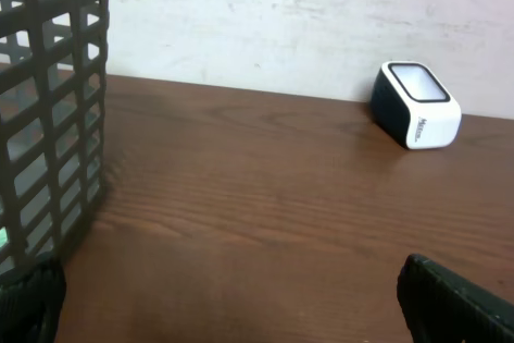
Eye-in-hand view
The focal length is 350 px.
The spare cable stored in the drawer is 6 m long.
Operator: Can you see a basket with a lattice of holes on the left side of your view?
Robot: Yes, a dark basket with lattice holes is on the left.
Operator: What would you say the width of the item @ <414, 106> is?
Robot: Approx. 0.140 m
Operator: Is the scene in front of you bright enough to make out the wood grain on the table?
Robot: Yes, the lighting is moderate and the wood grain is visible.
Operator: Compute the depth of the item @ <414, 106> in camera coordinates.
Robot: Approx. 0.467 m
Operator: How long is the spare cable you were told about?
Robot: 6 m long
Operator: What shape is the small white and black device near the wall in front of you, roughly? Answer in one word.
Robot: Cube
